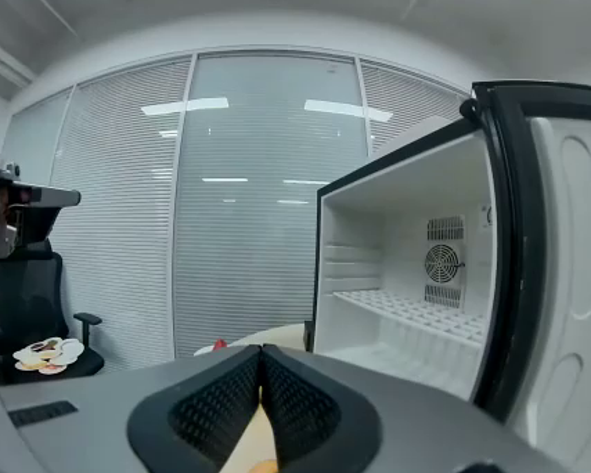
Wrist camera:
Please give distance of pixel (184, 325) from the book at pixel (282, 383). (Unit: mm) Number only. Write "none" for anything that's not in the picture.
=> none
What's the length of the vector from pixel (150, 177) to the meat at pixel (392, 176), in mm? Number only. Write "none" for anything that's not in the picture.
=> none
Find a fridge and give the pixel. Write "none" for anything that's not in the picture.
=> (417, 296)
